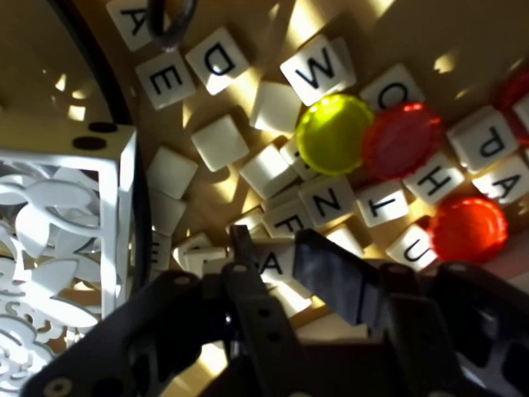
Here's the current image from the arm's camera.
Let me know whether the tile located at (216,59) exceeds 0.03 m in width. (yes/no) No
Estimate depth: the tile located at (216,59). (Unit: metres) 0.16 m
